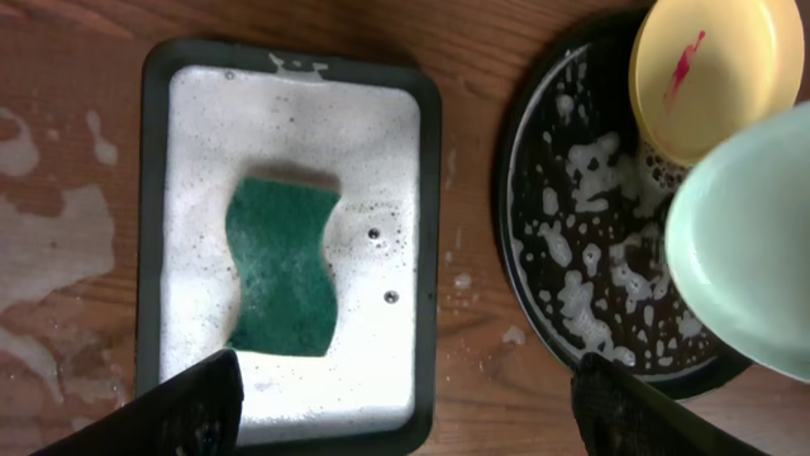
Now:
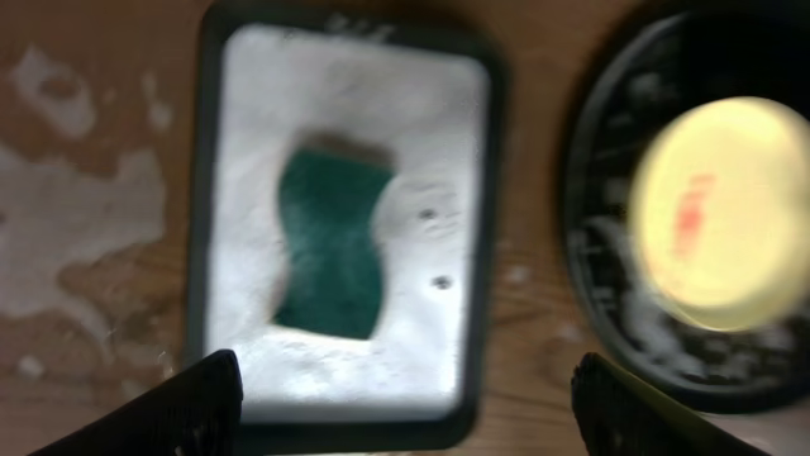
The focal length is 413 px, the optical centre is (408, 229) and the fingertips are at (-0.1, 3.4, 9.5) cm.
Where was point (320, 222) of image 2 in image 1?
[270, 246]
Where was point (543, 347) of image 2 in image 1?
[493, 351]
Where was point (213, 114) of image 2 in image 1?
[160, 149]
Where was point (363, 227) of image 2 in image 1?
[312, 249]
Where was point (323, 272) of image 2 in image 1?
[275, 294]
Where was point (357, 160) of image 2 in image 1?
[303, 186]
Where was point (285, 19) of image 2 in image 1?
[225, 60]
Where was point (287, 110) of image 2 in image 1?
[233, 142]
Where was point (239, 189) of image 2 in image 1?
[189, 219]
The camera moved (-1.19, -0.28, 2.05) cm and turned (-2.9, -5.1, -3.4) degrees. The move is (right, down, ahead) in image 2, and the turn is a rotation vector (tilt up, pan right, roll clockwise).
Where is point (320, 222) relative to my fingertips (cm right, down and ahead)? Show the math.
Same point in image 1: (270, 246)
Lens distortion: small, but there's too little parallax to triangulate reliably
Depth by eye ≈ 25.7 cm
Right of the camera = (x − centre x) × depth / focal length = (320 − 408) × 25.7 / 413 = -5.5 cm
Down from the camera = (y − centre y) × depth / focal length = (222 − 229) × 25.7 / 413 = -0.4 cm
From the fingertips = (right, down, depth) − fingertips = (-5.5, -0.4, 25.7) − (-0.1, 3.4, 9.5) = (-5.4, -3.8, 16.2) cm
Between the fingers? no
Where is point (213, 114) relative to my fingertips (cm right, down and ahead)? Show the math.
Same point in image 1: (160, 149)
Lens distortion: small
Without the rotation = (160, 149) rotated by (2.9, 5.1, 3.4) degrees = (211, 118)
Disparity in y = 118 − 114 = 4 px, too small to triangulate
Depth by eye ≈ 25.8 cm
Right of the camera = (x − centre x) × depth / focal length = (213 − 408) × 25.8 / 413 = -12.2 cm
Down from the camera = (y − centre y) × depth / focal length = (114 − 229) × 25.8 / 413 = -7.2 cm
From the fingertips = (right, down, depth) − fingertips = (-12.2, -7.2, 25.8) − (-0.1, 3.4, 9.5) = (-12.1, -10.6, 16.3) cm
Between the fingers? no
